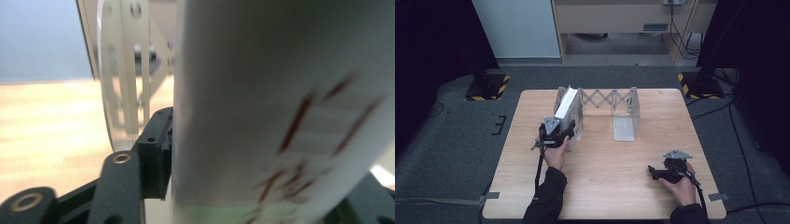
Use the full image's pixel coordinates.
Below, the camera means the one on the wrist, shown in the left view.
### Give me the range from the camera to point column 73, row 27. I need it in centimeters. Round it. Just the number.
112

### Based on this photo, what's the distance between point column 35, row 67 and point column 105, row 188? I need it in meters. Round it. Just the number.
1.48

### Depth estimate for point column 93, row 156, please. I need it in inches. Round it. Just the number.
9

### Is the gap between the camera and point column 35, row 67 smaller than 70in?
Yes

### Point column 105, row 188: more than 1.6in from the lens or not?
Yes

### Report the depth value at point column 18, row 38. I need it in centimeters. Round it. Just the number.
108

